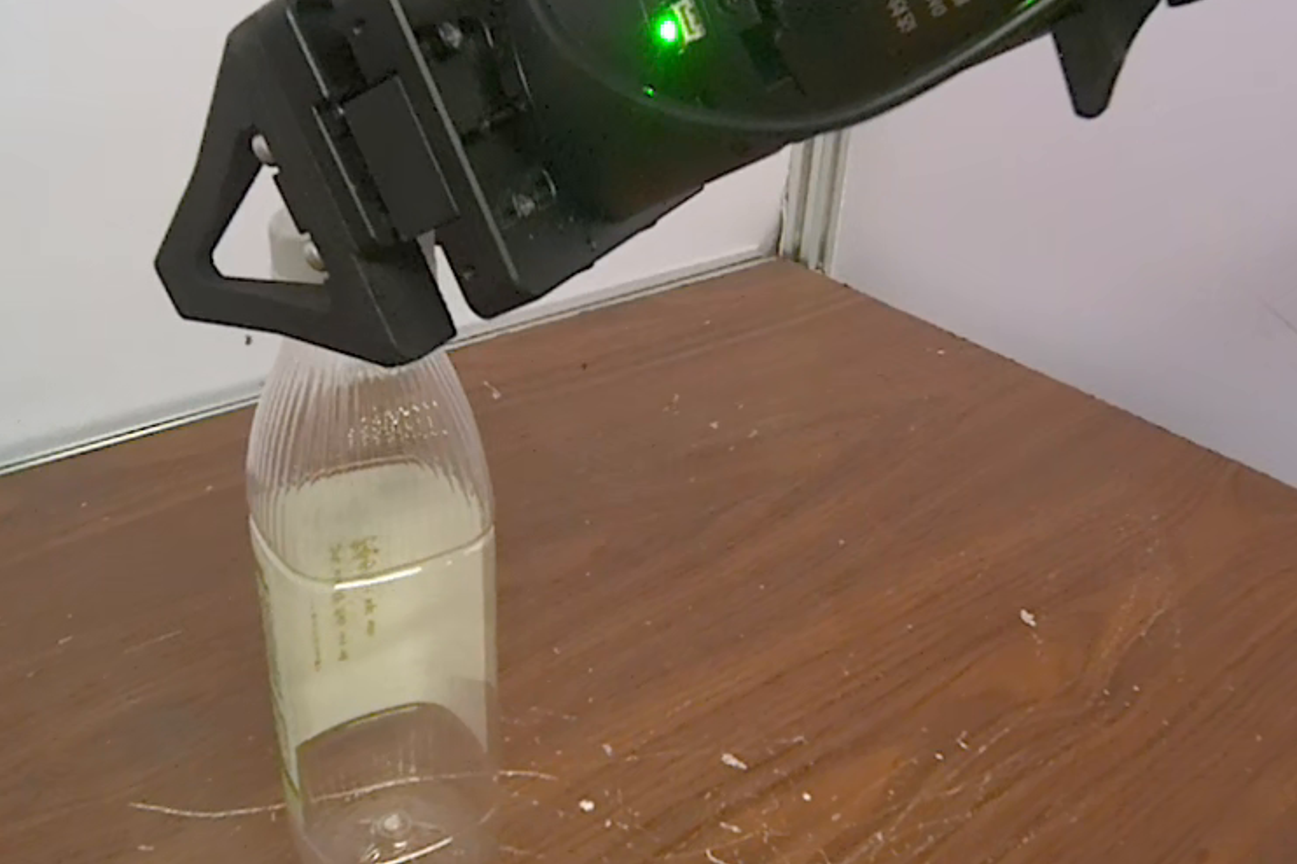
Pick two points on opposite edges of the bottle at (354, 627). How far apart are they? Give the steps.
Physical span ≈ 6.2 cm
Endpoints: (265, 633), (494, 618)
Span in the image = √((494 − 265)² + (633 − 618)²) = 229 px
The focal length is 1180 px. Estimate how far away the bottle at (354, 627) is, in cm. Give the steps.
Distance from the camera = focal length × physical span / span in the image = 1180 × 6.2 / 229 = 31.9 cm
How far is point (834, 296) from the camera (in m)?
0.801
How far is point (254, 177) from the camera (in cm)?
24.8
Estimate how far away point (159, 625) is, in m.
0.467
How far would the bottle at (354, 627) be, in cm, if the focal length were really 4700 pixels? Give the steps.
Distance from the camera = focal length × physical span / span in the image = 4700 × 6.2 / 229 = 127.2 cm
